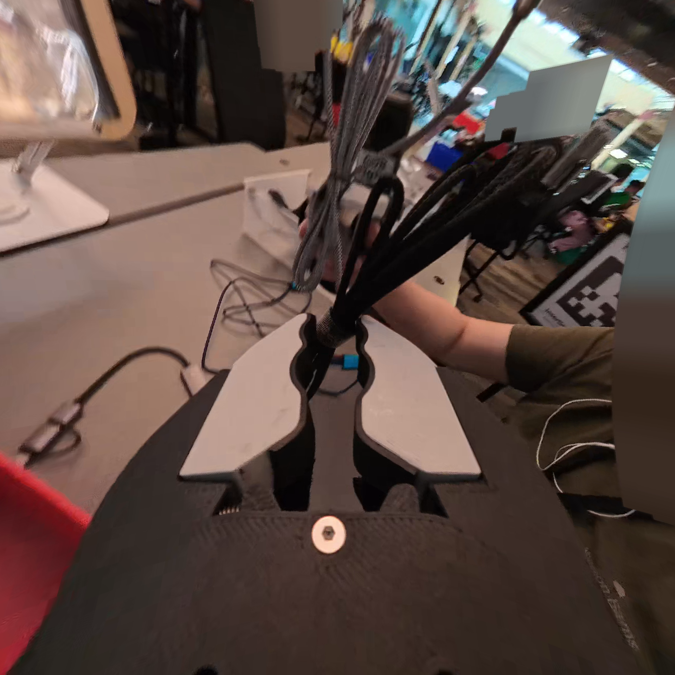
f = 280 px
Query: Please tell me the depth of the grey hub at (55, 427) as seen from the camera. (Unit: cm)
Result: Close to 25.7 centimeters.
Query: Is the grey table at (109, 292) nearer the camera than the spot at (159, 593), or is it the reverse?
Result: That would be the spot at (159, 593).
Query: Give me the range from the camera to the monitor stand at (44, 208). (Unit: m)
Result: It's about 0.403 meters away.
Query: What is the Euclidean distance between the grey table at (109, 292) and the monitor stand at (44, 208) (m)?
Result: That's roughly 0.178 meters.
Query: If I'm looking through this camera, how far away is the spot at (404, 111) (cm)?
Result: Maybe 26.6 centimeters.
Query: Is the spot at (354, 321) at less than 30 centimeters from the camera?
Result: Yep
